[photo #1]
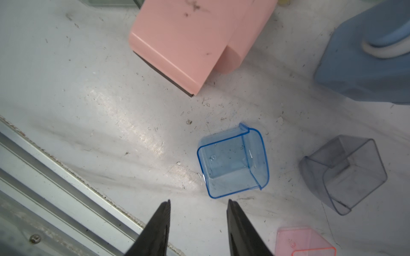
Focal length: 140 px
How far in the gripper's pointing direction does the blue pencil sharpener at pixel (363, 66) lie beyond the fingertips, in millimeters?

About 48 mm, forward only.

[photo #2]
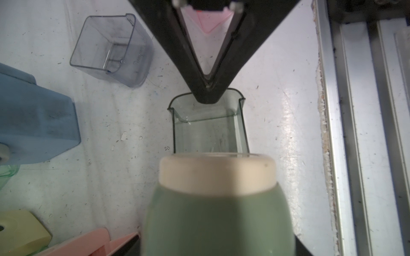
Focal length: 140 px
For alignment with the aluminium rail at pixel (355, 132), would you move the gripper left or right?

Right!

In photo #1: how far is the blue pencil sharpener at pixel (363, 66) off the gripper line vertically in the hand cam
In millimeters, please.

79 mm up in the tool frame.

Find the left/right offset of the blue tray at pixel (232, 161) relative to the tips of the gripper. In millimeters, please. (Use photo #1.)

Looks like 36 mm to the right.

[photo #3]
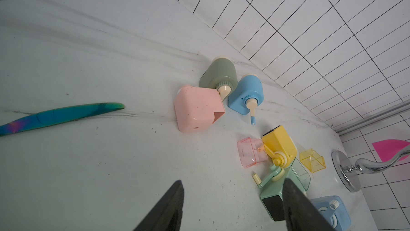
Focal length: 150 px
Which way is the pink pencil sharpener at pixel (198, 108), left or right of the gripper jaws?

My answer: left.

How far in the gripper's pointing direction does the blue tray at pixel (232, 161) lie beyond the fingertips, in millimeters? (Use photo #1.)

About 61 mm along the axis.

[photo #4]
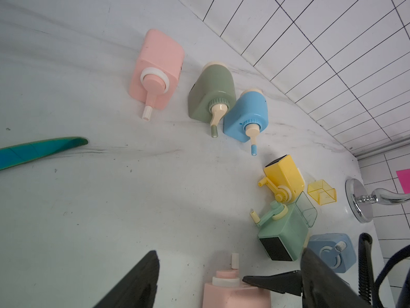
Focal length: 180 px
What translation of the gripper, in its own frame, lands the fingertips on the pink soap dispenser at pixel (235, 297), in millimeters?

I'd say 13 mm to the right, 136 mm down and 49 mm forward.

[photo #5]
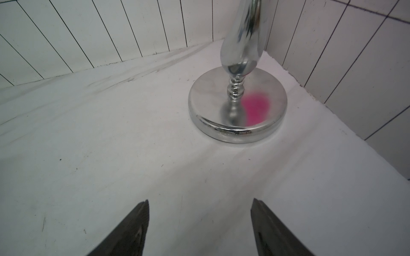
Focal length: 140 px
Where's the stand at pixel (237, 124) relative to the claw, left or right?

For the stand at pixel (237, 124), it's right.

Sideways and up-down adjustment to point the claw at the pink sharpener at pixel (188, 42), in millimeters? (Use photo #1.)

7 mm to the left and 92 mm up to line up with the pink sharpener at pixel (188, 42).

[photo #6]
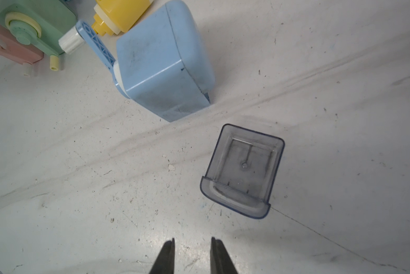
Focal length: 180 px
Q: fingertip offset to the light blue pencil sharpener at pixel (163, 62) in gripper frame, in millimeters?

The move is 21 mm to the left, 83 mm up and 72 mm forward.

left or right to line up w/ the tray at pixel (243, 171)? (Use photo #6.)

right

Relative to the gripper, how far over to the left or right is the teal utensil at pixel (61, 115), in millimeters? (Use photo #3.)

It comes to 192 mm to the left.

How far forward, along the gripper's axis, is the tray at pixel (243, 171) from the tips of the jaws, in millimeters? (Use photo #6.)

I'd say 79 mm.

